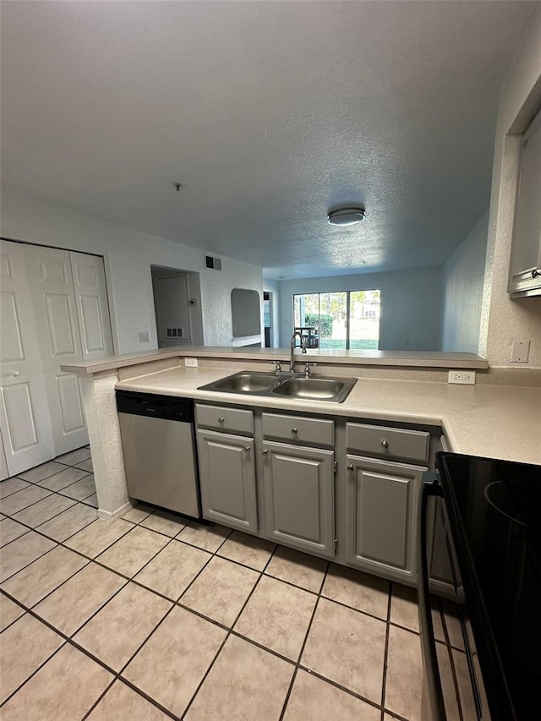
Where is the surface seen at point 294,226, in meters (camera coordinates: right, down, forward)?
(0.29, -1.62, 3.66)

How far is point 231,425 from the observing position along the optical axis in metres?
1.67

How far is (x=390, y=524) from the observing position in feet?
4.50

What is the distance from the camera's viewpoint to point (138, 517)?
6.80ft

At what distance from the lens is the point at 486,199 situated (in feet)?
9.51

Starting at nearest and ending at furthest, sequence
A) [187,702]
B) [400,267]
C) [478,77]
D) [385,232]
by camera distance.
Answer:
[187,702] < [478,77] < [385,232] < [400,267]

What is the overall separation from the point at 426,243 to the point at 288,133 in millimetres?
3695

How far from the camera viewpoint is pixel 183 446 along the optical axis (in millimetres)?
1840

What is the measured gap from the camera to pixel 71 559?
172cm

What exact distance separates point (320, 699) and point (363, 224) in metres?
3.93

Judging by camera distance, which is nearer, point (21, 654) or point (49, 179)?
point (21, 654)

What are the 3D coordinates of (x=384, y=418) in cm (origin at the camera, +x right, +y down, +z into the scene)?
(49, 25, 131)

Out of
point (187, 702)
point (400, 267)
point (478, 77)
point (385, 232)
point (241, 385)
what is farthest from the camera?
point (400, 267)

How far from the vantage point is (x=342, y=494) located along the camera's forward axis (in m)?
1.47

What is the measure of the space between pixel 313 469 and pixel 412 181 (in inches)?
96.4

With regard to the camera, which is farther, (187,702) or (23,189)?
(23,189)

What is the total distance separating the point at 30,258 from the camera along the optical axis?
2672mm

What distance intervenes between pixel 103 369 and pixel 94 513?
3.43 feet

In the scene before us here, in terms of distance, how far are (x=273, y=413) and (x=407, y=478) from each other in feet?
2.21

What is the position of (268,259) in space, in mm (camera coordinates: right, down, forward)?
(-39, -1883, 5621)

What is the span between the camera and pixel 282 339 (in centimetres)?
922

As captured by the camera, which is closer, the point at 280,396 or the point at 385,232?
the point at 280,396

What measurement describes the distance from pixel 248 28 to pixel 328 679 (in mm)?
2480
